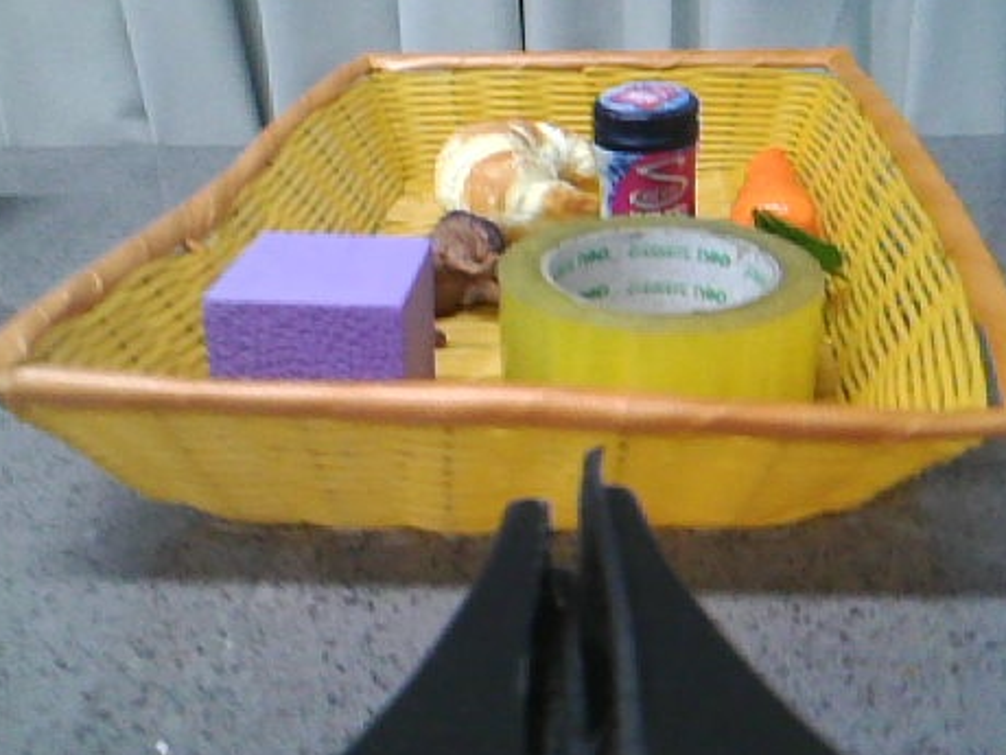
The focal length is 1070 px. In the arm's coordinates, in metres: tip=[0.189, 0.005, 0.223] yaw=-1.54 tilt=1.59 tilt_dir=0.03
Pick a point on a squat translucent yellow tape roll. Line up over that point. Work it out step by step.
Squat translucent yellow tape roll: pixel (639, 274)
Spot straight below the gripper: below the picture
Offset right in the picture ≈ 0.023 m
Offset up in the picture ≈ 0.288 m
Picture right, in the arm's axes = (cos(yaw), sin(yaw)) = (cos(-1.54), sin(-1.54)) = (0.031, -1.000)
Picture up, in the arm's axes = (-sin(yaw), cos(yaw)) = (1.000, 0.031)
Move = offset right * picture right + offset up * picture up = 0.023 * (0.031, -1.000) + 0.288 * (1.000, 0.031) = (0.289, -0.014) m
Target = tip + move = (0.189, 0.005) + (0.289, -0.014) = (0.478, -0.009) m
Length of the move = sqrt(0.289^2 + (-0.014)^2) = 0.289 m
Already lined up (within 0.02 m)? 0.289 >= 0.02, so no
